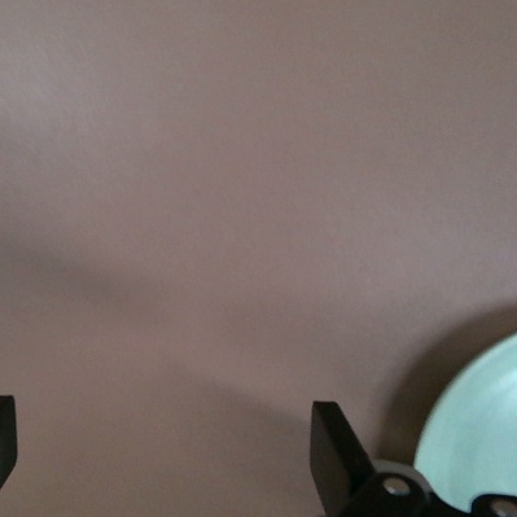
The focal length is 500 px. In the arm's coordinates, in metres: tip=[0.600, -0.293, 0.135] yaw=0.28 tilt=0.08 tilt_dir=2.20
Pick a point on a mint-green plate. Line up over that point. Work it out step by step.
Mint-green plate: pixel (516, 426)
Spot straight below the gripper: (185, 335)
Offset right in the image ≈ 0.192 m
Offset up in the image ≈ -0.055 m
Image right, in the arm's axes = (cos(yaw), sin(yaw)) = (cos(0.28), sin(0.28)) = (0.961, 0.276)
Image up, in the arm's axes = (-sin(yaw), cos(yaw)) = (-0.276, 0.961)
Move = offset right × image right + offset up × image up = 0.192 × (0.961, 0.276) + (-0.055) × (-0.276, 0.961) = (0.200, 0.000) m
Target = tip + move = (0.600, -0.293) + (0.200, 0.000) = (0.800, -0.293) m
Length of the move = √(0.200² + 0.000²) = 0.200 m
Lined up to begin with (within 0.02 m)? 0.200 ≥ 0.02, so no
